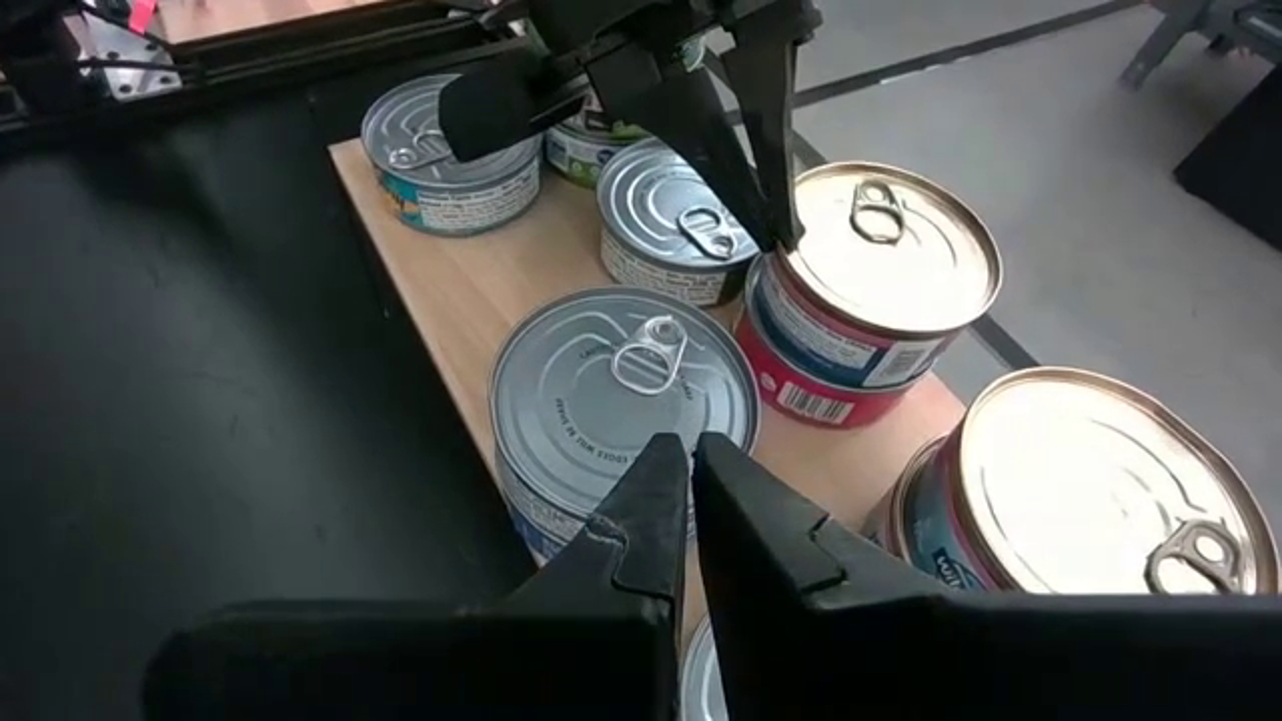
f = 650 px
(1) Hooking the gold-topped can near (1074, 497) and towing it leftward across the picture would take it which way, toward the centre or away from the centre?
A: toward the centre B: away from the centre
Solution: A
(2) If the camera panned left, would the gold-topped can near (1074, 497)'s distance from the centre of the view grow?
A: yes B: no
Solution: A
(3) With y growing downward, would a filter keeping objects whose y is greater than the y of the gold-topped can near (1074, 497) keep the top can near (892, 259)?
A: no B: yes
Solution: A
